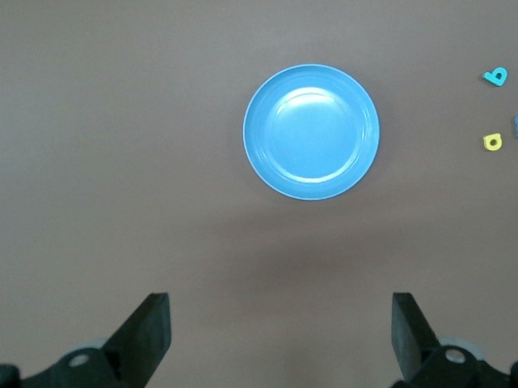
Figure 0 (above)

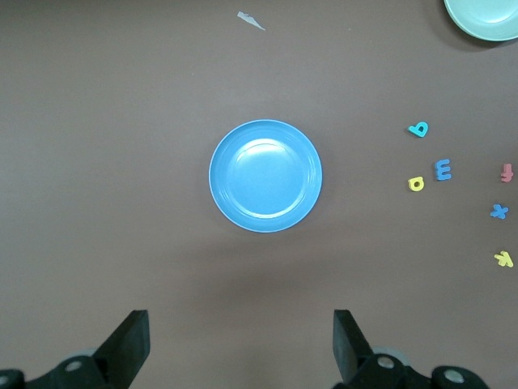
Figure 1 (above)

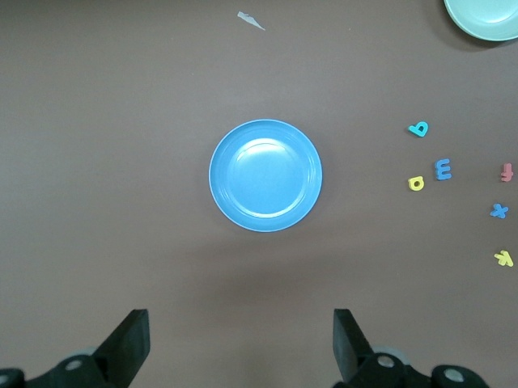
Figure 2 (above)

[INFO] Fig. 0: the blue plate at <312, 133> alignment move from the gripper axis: right: 2.0 centimeters and up: 6.4 centimeters
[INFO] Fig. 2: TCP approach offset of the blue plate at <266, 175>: 40.9 centimeters
